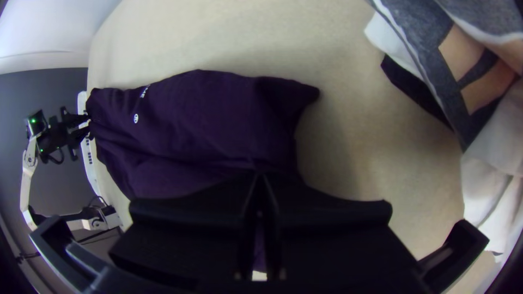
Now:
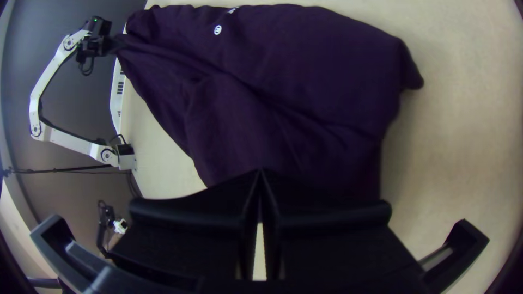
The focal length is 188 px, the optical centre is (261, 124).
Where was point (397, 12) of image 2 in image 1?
[203, 51]
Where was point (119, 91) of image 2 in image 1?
[90, 161]
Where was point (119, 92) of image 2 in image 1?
[90, 162]
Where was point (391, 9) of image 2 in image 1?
[199, 50]
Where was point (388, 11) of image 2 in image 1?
[197, 53]
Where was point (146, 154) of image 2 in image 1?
[122, 208]
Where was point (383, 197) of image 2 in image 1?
hidden
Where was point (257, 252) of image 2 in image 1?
hidden
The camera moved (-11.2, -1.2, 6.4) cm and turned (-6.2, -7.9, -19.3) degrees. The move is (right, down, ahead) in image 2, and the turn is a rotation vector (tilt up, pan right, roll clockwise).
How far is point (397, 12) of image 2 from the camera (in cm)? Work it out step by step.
Match in image 1: (203, 51)
Lens distortion: too large to triangulate
Depth ≈ 9.8 cm
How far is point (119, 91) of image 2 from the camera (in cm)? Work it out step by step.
Match in image 1: (90, 161)
Lens distortion: too large to triangulate
Depth ≈ 90.5 cm
